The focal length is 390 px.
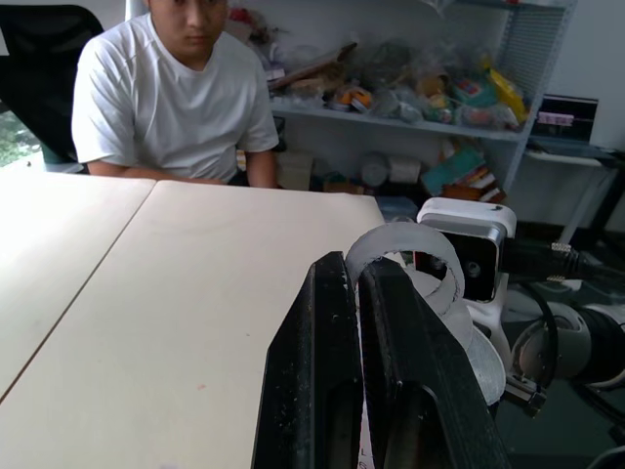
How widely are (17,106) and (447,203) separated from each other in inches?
50.24

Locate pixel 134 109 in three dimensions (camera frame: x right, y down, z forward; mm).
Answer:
(-395, -280, 836)

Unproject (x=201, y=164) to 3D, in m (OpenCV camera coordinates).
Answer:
(-0.289, -0.186, 0.985)

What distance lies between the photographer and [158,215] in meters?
0.550

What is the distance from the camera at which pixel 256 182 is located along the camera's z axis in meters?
1.130

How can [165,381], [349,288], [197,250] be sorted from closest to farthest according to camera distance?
[349,288], [165,381], [197,250]

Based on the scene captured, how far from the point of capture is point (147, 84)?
0.828m

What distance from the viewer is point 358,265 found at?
0.292 feet

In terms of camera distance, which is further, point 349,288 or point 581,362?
point 581,362

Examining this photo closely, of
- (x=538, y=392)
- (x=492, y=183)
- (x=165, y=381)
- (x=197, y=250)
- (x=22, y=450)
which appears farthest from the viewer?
(x=492, y=183)

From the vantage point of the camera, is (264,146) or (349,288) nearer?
(349,288)

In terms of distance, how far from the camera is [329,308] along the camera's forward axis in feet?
0.242

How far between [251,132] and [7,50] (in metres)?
0.707

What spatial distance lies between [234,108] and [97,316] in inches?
28.39

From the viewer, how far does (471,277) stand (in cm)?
19.2

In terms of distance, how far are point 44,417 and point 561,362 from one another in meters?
0.389

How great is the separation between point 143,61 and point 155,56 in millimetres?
29

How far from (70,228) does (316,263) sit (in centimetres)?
51.9

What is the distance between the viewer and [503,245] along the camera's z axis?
184 millimetres

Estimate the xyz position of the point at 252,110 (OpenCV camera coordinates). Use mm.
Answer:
(-164, -335, 1016)

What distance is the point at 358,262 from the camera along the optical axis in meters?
0.089

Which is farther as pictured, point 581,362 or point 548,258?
point 581,362

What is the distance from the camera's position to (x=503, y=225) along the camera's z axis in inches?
7.11
